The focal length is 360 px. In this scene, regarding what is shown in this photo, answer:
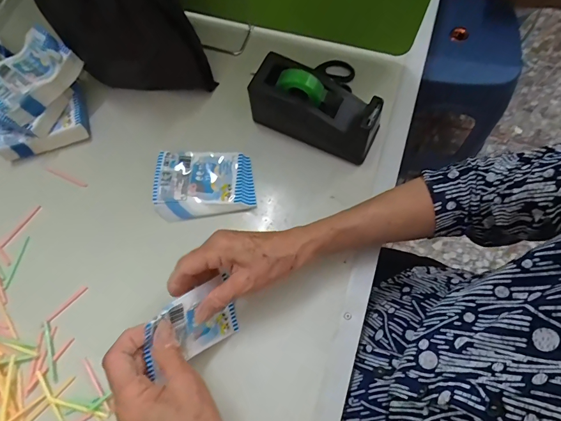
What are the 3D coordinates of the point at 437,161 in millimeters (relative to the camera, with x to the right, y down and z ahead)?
(498, -155, 1145)

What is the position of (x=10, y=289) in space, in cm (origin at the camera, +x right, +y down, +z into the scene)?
(-30.9, 9.0, 41.2)

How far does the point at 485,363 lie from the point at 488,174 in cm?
17.1

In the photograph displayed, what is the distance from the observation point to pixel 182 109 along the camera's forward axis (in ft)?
1.600

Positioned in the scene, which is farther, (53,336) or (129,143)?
(129,143)

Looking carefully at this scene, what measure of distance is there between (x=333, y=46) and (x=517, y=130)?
98.5 cm

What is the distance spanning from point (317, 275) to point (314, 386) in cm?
11.8

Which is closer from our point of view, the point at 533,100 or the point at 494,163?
the point at 494,163

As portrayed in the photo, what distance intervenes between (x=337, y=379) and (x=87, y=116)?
0.446 metres

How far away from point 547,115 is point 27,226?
1455 mm

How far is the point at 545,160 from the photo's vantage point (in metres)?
0.301

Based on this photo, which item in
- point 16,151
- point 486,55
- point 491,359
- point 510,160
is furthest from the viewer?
point 486,55

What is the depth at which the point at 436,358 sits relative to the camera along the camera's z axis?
1.032 ft

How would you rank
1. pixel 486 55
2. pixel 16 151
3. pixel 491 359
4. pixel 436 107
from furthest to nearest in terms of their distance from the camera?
1. pixel 436 107
2. pixel 486 55
3. pixel 16 151
4. pixel 491 359

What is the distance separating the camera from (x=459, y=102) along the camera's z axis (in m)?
0.813

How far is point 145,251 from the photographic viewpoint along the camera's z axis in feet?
1.648

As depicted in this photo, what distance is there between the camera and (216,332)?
1.205 feet

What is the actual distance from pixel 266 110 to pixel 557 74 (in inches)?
52.92

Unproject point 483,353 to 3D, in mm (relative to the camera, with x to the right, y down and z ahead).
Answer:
(152, 107, 271)

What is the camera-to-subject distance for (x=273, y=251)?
1.062ft

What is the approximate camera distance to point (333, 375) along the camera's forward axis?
39.0 cm

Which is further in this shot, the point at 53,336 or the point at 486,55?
the point at 486,55

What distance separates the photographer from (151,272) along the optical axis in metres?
0.501
